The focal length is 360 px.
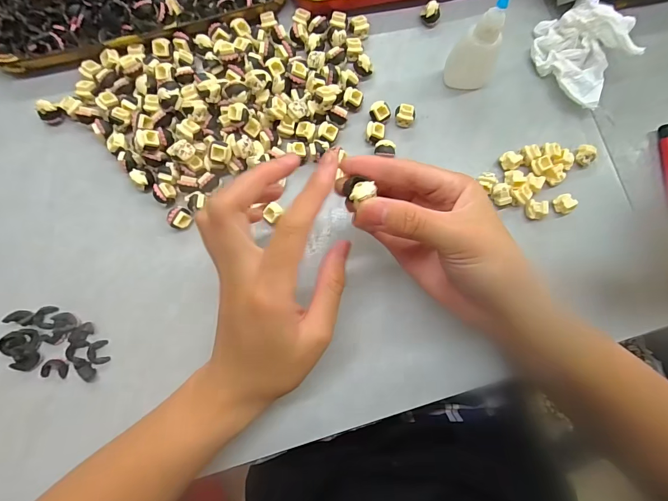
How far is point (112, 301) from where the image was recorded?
0.28 metres

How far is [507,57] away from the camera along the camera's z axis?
29.9cm

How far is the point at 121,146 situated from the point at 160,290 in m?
0.11

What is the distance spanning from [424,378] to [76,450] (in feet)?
0.80

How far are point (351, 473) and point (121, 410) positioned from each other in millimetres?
203

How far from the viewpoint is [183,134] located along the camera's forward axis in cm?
26.7

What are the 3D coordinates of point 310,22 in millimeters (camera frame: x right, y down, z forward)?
(-18, -189, 296)

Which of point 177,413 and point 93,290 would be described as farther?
point 93,290

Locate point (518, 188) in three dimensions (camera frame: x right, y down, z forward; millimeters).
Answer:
(145, -48, 270)

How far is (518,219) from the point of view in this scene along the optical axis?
279 millimetres

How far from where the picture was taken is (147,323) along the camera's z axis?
0.27 m

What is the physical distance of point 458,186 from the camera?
21.2 cm

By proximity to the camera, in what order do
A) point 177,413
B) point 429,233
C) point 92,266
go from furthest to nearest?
point 92,266 > point 177,413 > point 429,233

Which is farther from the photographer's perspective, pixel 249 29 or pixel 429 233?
pixel 249 29

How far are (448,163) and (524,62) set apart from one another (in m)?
0.12

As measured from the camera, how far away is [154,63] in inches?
11.42

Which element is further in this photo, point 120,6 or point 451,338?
point 120,6

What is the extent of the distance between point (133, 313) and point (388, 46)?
0.29 metres

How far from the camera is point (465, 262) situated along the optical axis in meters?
0.19

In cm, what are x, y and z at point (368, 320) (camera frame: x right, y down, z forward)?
(2.7, 5.2, 26.7)

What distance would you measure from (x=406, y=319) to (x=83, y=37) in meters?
0.33

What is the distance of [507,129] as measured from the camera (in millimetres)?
291

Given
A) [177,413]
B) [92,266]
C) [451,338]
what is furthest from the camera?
[92,266]
